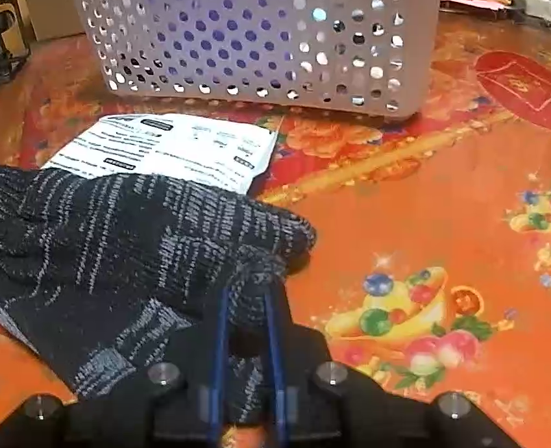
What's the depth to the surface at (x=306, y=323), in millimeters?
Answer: 164 millimeters, roughly.
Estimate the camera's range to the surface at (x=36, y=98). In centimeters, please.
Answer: Roughly 36.5 centimeters.
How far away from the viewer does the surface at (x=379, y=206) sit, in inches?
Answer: It's roughly 8.3 inches from the lens.
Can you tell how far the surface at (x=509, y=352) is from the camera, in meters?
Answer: Roughly 0.141 meters.
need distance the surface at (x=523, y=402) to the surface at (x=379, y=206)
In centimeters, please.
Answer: Close to 12.5 centimeters.
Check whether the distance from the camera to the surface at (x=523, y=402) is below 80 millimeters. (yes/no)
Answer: No.
